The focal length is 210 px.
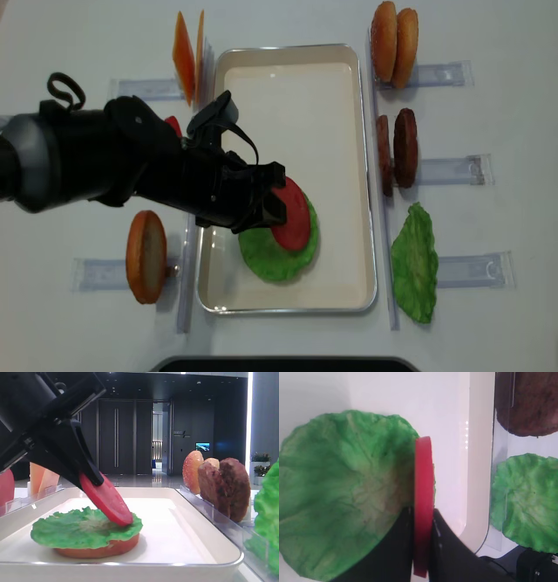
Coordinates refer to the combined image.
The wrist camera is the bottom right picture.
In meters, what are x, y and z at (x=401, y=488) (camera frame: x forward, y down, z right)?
(0.164, 0.016, -0.014)

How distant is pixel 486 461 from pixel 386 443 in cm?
12.5

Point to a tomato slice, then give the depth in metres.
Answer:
[423,499], 0.095 metres

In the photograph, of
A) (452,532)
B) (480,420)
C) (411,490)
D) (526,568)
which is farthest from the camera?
(526,568)

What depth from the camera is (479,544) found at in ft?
0.809

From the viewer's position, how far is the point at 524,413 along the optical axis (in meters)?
0.211

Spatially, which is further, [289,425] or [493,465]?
[493,465]

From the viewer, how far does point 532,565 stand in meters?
0.388

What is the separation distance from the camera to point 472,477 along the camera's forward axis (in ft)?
0.796

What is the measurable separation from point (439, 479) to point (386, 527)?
80 millimetres

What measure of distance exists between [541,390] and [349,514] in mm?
192

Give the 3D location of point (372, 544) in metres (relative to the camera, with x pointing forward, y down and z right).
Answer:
(0.156, 0.056, -0.034)

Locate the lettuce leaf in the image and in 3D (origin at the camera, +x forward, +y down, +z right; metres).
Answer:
(344, 489), at (0.139, 0.015, -0.048)

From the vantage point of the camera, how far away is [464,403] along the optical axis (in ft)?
0.718

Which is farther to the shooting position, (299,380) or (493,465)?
(493,465)

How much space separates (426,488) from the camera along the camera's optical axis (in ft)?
0.313

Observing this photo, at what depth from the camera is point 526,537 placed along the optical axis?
0.889 feet

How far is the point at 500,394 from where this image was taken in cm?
22.9

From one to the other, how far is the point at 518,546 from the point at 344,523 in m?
0.334
